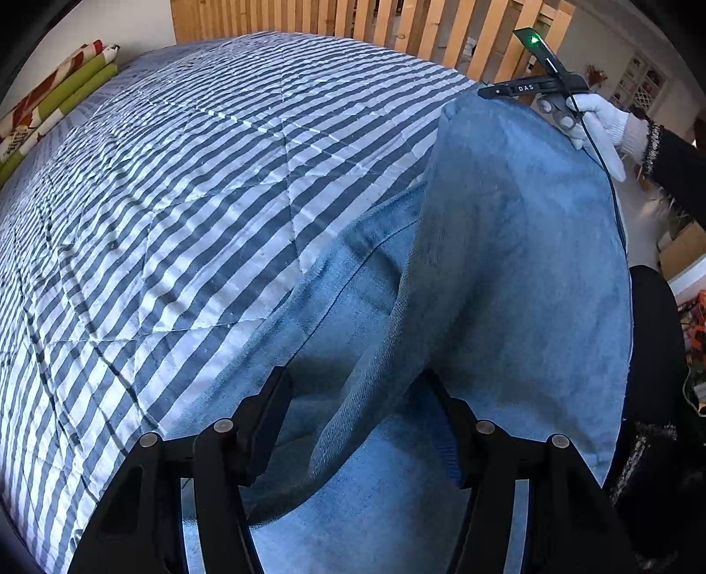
Operator: how far away is the spot at pixel (344, 369) from the camera in this shot
Use m.
Robot: 0.121
Operator: how far away is the spot at pixel (279, 482) from the camera in this shot
Use m.
Robot: 0.093
Operator: how far away is the spot at pixel (254, 185) from the camera in this shot
Use m.
Robot: 0.178
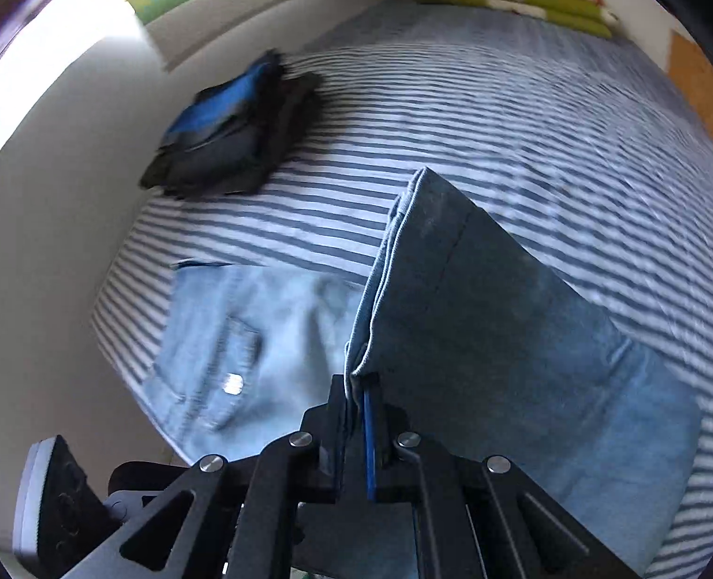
Operator: how far away is the spot at pixel (468, 192) from the camera in this shot
Use m.
Robot: 0.281
Operator: how far away is the spot at pixel (110, 244) from the camera in this shot
Use m.
Robot: 0.471
Operator: how far away is the spot at pixel (582, 434) from the camera in this shot
Use m.
Robot: 0.148
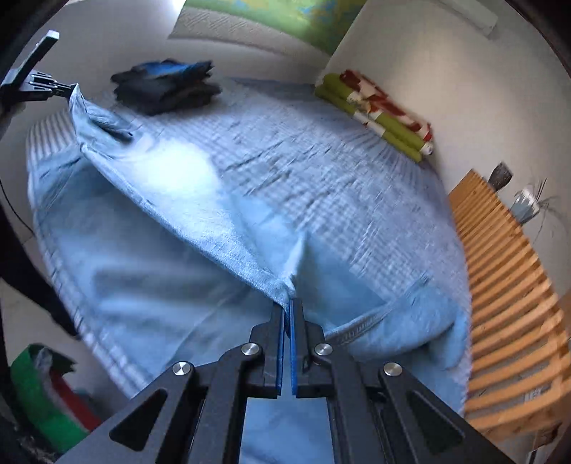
Operator: how far away is the spot at pixel (240, 171) from the camera in this shot
Use m.
Robot: 0.388
Operator: how far away is the spot at pixel (251, 94) from the camera in this shot
Use m.
Robot: 0.765
Operator: how far away is the spot at pixel (376, 108) from the camera in this shot
Use m.
Robot: 1.153
